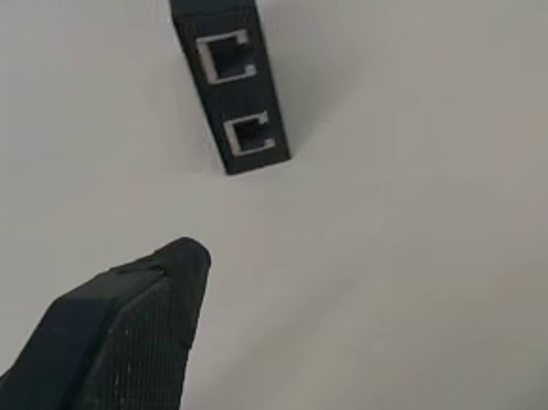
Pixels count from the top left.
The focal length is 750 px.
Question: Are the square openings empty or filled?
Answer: They look empty

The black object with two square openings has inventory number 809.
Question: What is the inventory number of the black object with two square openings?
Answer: 809

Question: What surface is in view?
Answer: A plain, pale, off-white surface.

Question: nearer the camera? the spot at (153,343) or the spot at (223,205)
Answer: The spot at (153,343) is nearer.

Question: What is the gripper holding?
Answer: Nothing visible

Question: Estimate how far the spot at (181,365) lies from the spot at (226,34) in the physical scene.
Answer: That's roughly 94 mm.

